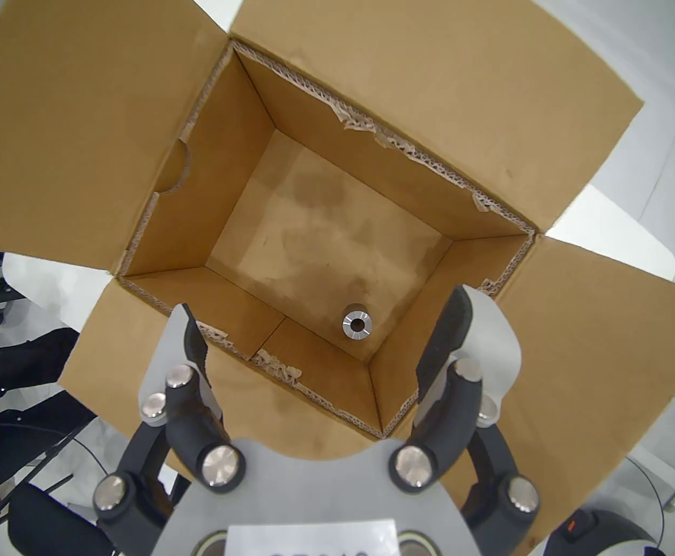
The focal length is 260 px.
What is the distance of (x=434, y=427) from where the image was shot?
0.210 ft

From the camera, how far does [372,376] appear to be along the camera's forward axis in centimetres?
35.0

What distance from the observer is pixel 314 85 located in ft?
0.663

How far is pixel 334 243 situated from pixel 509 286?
0.221m

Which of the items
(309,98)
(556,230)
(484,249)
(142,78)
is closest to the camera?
(142,78)

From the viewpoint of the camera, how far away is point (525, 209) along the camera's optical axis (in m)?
0.206

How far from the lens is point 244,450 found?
58mm

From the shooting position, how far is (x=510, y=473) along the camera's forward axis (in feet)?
0.222

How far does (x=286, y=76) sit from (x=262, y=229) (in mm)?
205

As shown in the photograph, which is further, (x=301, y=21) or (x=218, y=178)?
(x=218, y=178)

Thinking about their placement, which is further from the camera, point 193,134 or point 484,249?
point 484,249

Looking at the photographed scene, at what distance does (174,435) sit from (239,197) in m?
0.356

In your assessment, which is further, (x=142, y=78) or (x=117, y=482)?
(x=142, y=78)

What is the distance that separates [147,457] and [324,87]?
0.243m

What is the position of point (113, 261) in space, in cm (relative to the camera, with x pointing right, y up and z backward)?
(-20.2, 1.4, -22.1)

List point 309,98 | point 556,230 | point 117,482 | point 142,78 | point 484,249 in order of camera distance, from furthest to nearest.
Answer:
point 556,230 > point 484,249 > point 309,98 > point 142,78 > point 117,482

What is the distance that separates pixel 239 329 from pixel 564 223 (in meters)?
0.462

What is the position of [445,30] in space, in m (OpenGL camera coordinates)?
(0.078, 0.179, -0.178)

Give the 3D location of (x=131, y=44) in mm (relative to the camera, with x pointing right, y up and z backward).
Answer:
(-139, 158, -155)

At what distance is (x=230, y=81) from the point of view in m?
0.219

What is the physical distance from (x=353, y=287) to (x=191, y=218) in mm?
224

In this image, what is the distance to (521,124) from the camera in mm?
190

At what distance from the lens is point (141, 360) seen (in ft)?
0.737
